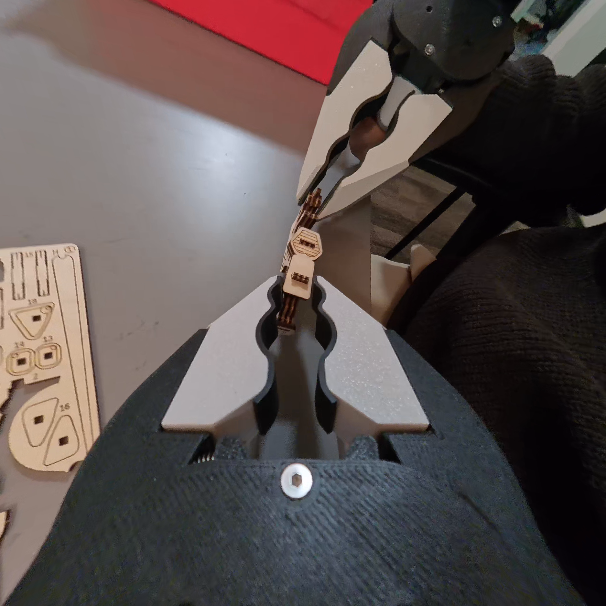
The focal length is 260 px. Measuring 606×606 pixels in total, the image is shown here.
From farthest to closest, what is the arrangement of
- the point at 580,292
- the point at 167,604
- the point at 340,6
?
the point at 340,6, the point at 580,292, the point at 167,604

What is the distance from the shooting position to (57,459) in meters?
0.110

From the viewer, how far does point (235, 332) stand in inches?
3.64

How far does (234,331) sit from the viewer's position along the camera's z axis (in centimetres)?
9.3

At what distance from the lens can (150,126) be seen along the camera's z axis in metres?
0.203

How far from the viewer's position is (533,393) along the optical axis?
0.485 ft

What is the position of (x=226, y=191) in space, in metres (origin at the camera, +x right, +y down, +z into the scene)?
(-0.060, -0.087, 0.203)

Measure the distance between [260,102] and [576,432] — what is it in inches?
13.56

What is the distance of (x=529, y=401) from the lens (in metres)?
0.149

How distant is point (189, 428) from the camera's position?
6.3cm

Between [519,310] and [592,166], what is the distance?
206 mm

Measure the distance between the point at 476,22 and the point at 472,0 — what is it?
1.3cm

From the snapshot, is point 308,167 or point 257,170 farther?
point 257,170

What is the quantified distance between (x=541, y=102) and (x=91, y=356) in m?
0.398

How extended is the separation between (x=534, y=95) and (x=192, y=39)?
13.10 inches

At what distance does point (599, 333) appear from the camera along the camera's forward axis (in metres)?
0.165

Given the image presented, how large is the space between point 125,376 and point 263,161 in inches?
7.77

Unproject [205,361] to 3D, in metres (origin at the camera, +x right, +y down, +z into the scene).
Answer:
(-0.031, 0.018, 0.081)

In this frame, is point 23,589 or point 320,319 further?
point 320,319

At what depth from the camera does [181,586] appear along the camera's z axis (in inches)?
1.50

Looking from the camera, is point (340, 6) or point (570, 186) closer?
point (340, 6)

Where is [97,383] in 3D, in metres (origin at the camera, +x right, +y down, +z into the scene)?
(-0.102, 0.040, 0.128)

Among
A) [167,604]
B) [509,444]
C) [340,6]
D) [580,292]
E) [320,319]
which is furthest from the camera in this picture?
[340,6]
